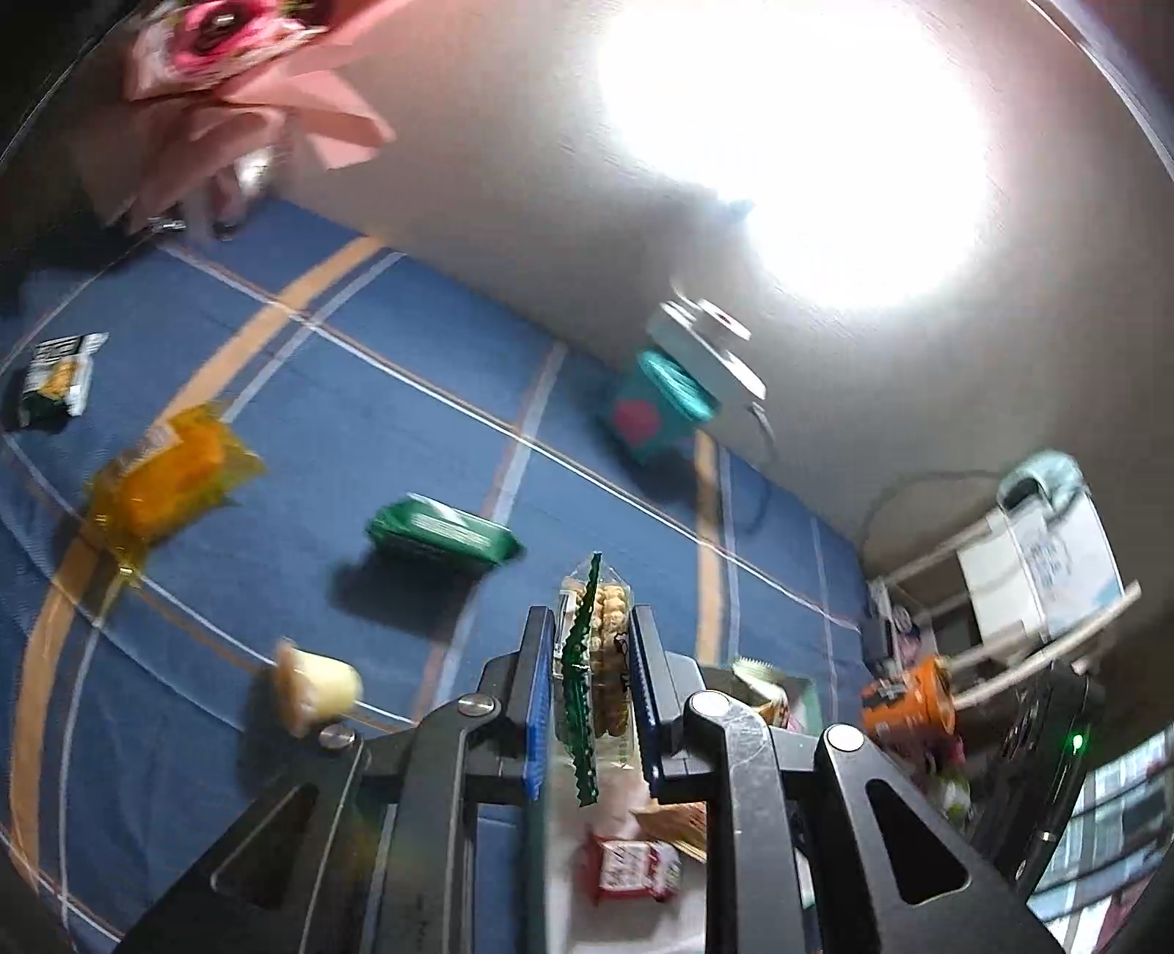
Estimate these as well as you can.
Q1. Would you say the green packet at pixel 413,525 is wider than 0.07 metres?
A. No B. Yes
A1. A.

